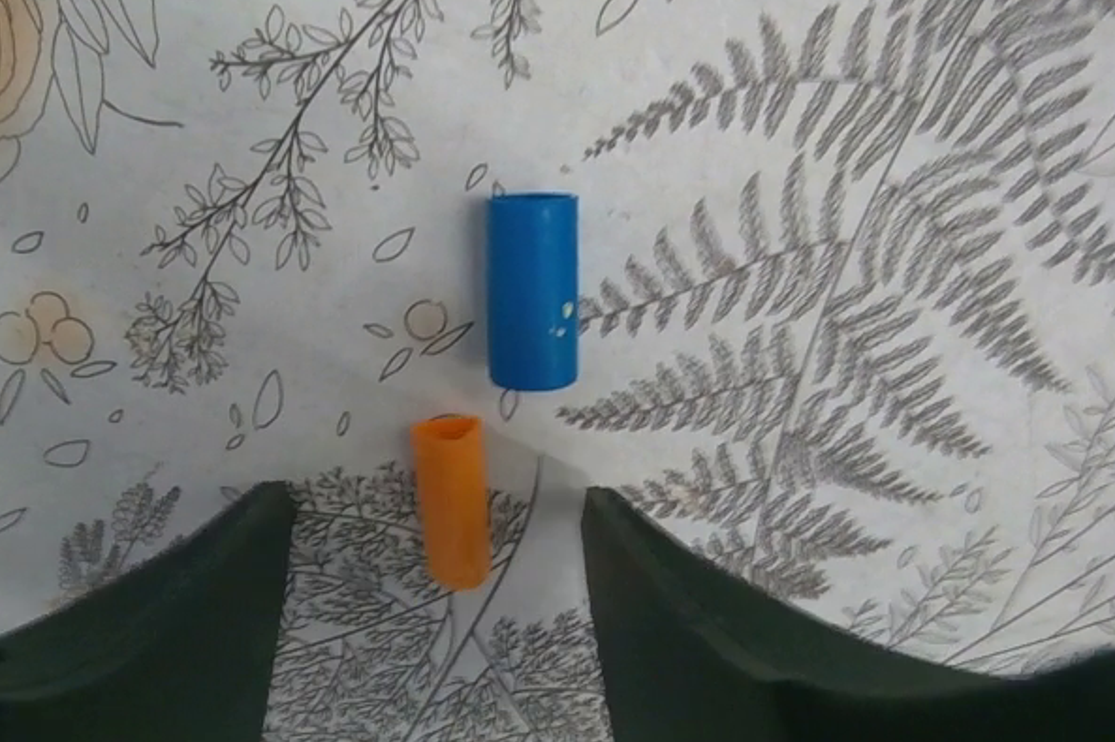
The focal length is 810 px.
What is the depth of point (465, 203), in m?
0.14
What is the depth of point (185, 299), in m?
0.14
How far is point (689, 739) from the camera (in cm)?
8.3
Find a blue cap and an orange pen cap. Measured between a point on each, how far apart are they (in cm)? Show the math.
Blue cap: pixel (533, 237), depth ≈ 12.6 cm
Orange pen cap: pixel (450, 455), depth ≈ 14.0 cm
Gap across the image ≈ 3.7 cm
Depth gap = 14.0 − 12.6 = 1.4 cm
Total distance = √(gap across the image² + depth gap²) = √(3.7² + 1.4²) = 4.0 cm
